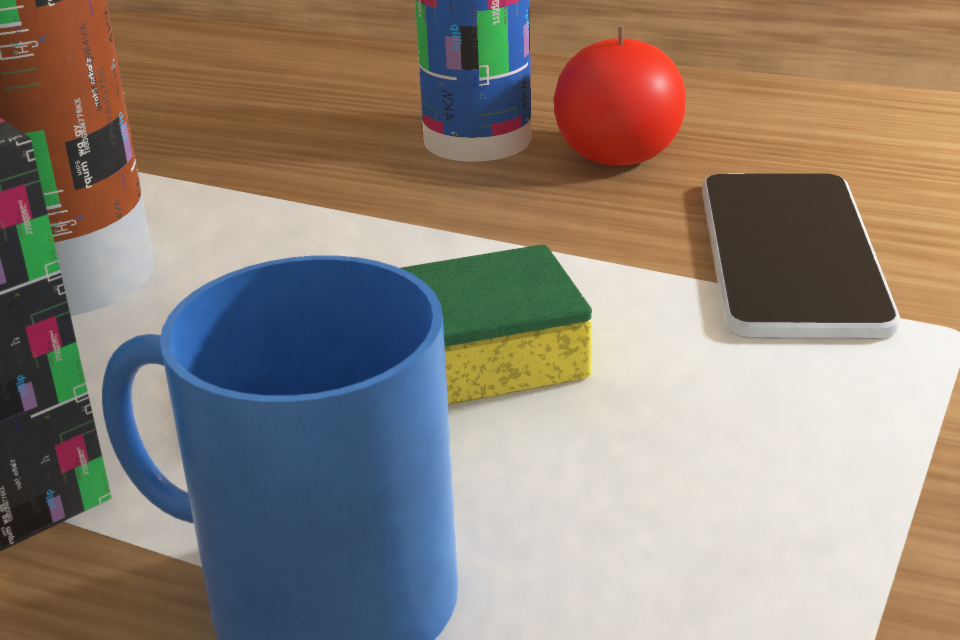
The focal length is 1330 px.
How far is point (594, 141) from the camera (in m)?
0.734
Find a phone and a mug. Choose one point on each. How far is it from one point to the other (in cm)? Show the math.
Phone: at (795, 258), depth: about 64.6 cm
Mug: at (306, 469), depth: about 38.6 cm
Offset in the image plane: about 21.6 cm
Depth offset = 64.6 - 38.6 = 26.0 cm
Total distance = sqrt(offset in the image plane^2 + depth offset^2) = sqrt(21.6^2 + 26.0^2) = 33.8 cm
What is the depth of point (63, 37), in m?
0.580
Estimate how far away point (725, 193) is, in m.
0.710
